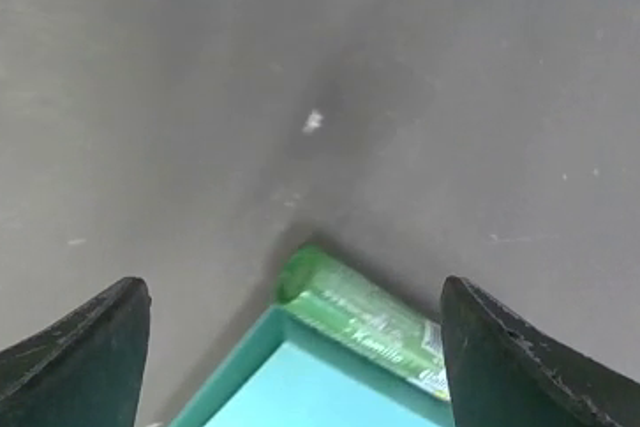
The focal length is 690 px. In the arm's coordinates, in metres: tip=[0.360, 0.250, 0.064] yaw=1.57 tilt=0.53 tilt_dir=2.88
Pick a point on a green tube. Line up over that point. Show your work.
Green tube: pixel (325, 293)
Spot straight below the gripper: (272, 215)
Gap right in the image ~ 0.012 m
Gap up in the image ~ -0.016 m
Image right, in the arm's axes = (cos(yaw), sin(yaw)) = (cos(1.57), sin(1.57)) = (0.001, 1.000)
Image up, in the arm's axes = (-sin(yaw), cos(yaw)) = (-1.000, 0.001)
Move = gap right * image right + gap up * image up = 0.012 * (0.001, 1.000) + (-0.016) * (-1.000, 0.001) = (0.016, 0.012) m
New position = tip + move = (0.360, 0.250) + (0.016, 0.012) = (0.376, 0.262) m
Distance to move = sqrt(0.016**2 + 0.012**2) = 0.02000 m
Lined up to begin with (within 0.02 m)? 0.02000 >= 0.02, so no
